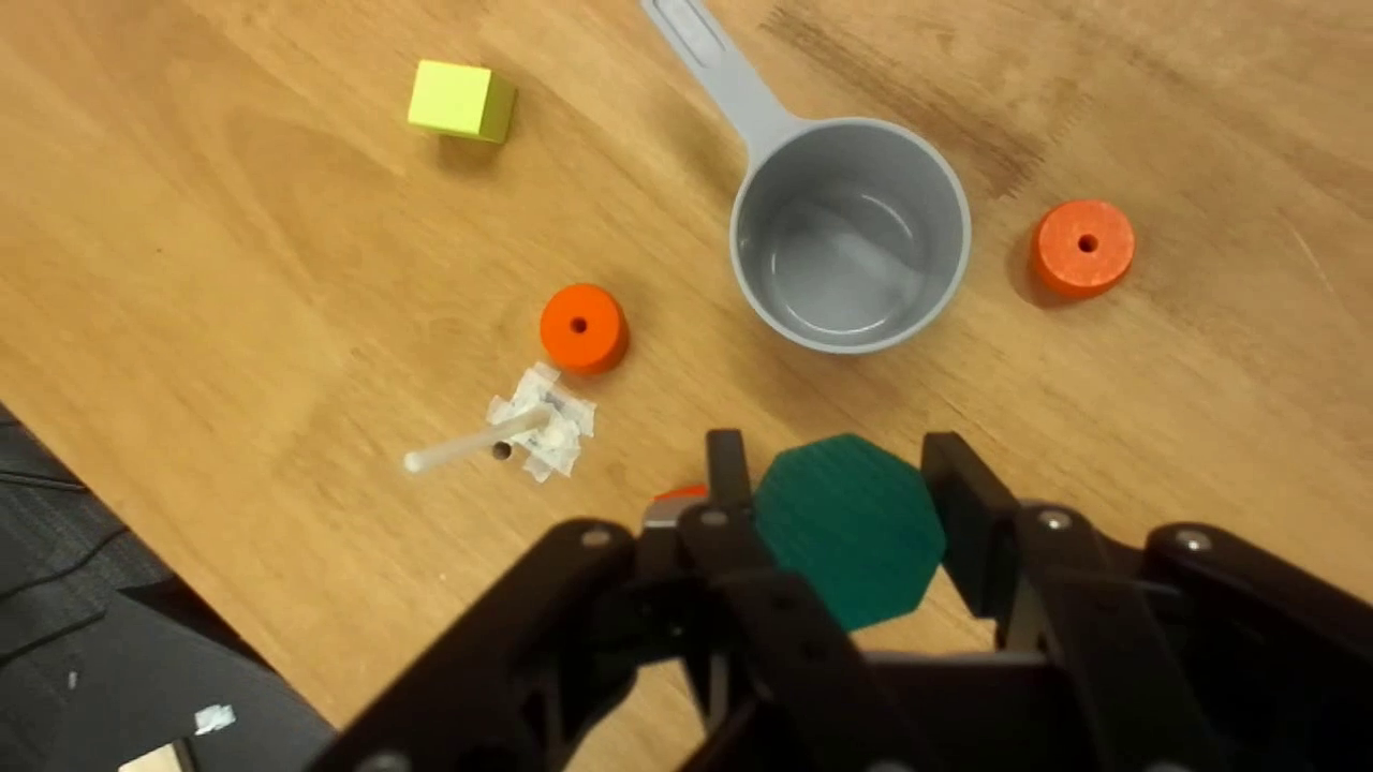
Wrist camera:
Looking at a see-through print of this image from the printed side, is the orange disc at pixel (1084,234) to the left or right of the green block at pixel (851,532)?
right
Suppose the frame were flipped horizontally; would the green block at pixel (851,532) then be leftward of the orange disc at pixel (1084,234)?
no
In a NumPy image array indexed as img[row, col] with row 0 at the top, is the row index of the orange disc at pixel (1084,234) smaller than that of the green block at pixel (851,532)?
yes
